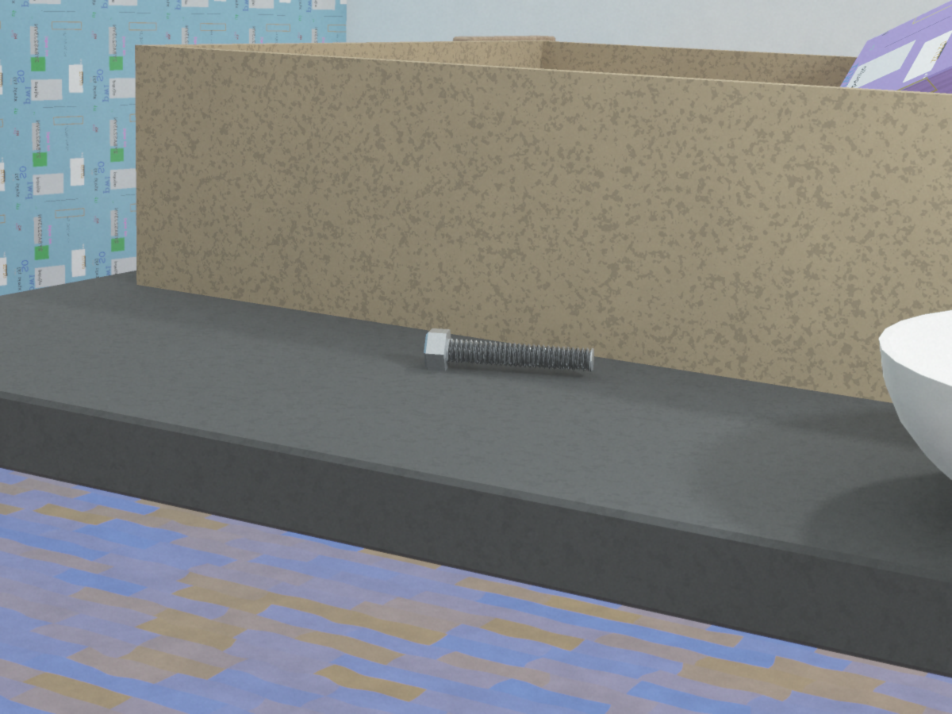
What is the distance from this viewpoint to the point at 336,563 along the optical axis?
2.77m

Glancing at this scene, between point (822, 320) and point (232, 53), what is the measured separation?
1.032 ft

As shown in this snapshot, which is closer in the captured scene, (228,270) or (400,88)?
(400,88)

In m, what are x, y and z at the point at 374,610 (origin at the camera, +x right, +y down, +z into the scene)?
(-0.152, 0.381, 2.565)

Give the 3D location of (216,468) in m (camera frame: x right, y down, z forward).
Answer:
(-0.090, 0.038, 0.589)

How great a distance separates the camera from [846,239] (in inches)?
26.27

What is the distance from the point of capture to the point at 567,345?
741mm

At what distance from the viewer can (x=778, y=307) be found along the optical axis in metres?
0.69

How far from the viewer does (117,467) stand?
2.006 feet

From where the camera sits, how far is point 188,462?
23.42 inches

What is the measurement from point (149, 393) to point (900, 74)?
42.0 centimetres

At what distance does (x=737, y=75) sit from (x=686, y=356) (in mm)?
428

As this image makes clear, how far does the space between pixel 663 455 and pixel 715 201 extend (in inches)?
6.05

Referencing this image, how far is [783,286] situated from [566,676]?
5.654ft

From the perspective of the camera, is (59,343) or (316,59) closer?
(59,343)

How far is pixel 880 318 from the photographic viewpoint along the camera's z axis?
2.182ft

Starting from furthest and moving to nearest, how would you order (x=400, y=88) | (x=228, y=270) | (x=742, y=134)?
(x=228, y=270) > (x=400, y=88) > (x=742, y=134)

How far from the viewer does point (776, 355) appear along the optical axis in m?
0.69

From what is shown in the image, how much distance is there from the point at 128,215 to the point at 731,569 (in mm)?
3886

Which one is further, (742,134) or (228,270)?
(228,270)

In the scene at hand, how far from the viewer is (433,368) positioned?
69.6cm

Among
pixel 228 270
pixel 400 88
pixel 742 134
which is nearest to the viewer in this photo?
pixel 742 134

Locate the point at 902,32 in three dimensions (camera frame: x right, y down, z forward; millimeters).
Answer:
(221, -168, 884)
